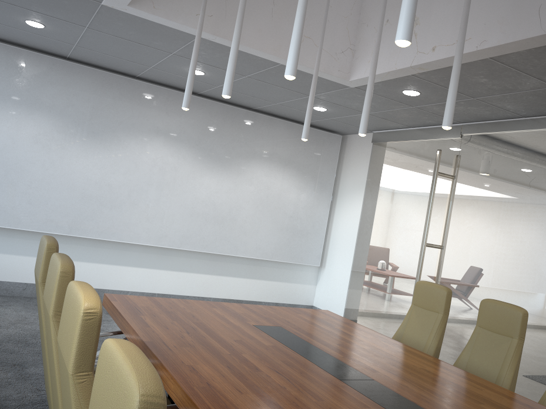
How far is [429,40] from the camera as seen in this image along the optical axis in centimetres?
500

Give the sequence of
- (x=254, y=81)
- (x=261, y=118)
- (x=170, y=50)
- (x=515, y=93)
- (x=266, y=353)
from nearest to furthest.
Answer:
(x=266, y=353) < (x=515, y=93) < (x=170, y=50) < (x=254, y=81) < (x=261, y=118)

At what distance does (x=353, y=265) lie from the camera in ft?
29.4

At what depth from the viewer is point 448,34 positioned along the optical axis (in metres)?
4.79

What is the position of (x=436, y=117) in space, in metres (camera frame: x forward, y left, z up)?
(7.17, -2.26, 1.21)

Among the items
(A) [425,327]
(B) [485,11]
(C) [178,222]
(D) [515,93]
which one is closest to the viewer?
(B) [485,11]

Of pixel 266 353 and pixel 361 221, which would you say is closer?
pixel 266 353

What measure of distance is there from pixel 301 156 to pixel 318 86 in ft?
9.10

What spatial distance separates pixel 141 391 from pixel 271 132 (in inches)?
318

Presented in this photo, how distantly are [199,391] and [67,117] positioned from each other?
5996 millimetres

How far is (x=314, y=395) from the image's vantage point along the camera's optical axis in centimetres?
276

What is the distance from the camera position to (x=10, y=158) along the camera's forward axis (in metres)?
7.20

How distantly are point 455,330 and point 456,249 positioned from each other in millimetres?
1082

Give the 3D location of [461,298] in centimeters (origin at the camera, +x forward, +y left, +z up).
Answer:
(686, -248, -125)

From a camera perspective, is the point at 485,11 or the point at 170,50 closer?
the point at 485,11

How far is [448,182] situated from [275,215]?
3066 mm

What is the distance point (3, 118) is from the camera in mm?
7119

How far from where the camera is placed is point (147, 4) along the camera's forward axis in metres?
4.98

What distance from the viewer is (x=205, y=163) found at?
27.9ft

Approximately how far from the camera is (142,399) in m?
1.11

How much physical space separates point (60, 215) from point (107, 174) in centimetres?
89

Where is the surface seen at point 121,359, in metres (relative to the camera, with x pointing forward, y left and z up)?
(1.27, 0.37, -0.38)

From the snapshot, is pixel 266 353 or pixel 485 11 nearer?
pixel 266 353
